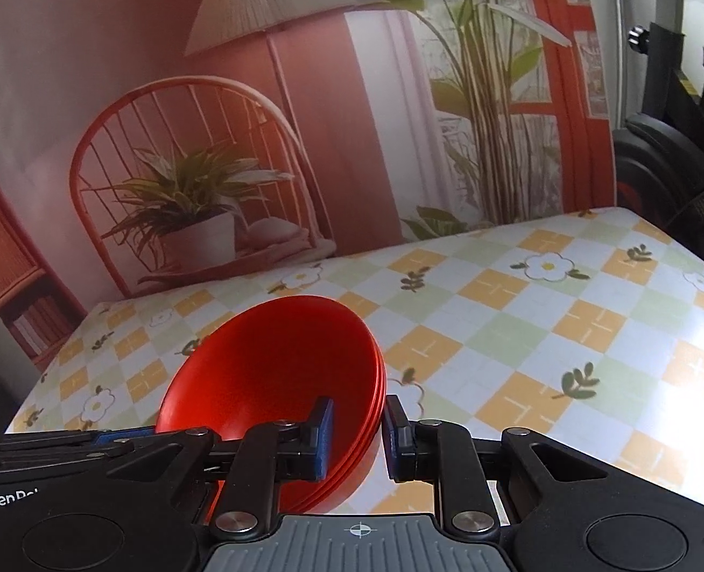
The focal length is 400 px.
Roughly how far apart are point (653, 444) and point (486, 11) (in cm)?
56.3

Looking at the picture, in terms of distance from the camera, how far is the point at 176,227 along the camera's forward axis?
63.5cm

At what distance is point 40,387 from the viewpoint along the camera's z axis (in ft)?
1.595

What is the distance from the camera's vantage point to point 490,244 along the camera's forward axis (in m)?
0.470

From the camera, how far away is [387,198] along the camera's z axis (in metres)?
0.628

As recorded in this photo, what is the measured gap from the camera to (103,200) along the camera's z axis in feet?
1.883

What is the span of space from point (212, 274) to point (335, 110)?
350mm

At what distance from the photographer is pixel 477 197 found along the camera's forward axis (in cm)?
62.0

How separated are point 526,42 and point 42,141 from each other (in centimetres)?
77.3

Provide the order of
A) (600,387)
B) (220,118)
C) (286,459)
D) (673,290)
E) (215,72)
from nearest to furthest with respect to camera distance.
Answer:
(286,459) < (600,387) < (673,290) < (215,72) < (220,118)

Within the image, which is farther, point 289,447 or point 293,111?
point 293,111

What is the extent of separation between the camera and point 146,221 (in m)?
0.619

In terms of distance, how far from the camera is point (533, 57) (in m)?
0.488

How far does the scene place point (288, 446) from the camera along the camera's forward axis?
0.095m

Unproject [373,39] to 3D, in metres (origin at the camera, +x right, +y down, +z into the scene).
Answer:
(0.029, -0.344, 0.484)

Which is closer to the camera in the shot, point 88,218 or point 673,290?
point 673,290

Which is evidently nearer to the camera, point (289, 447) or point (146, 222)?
point (289, 447)

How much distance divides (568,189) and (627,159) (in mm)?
189

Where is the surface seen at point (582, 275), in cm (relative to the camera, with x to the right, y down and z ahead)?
(24.0, -1.4, 37.1)

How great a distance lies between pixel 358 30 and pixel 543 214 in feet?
1.372

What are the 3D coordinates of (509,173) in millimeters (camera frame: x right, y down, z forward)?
(251, -183, 594)

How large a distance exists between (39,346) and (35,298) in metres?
0.124

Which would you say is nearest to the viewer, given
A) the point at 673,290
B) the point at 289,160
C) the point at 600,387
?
the point at 600,387
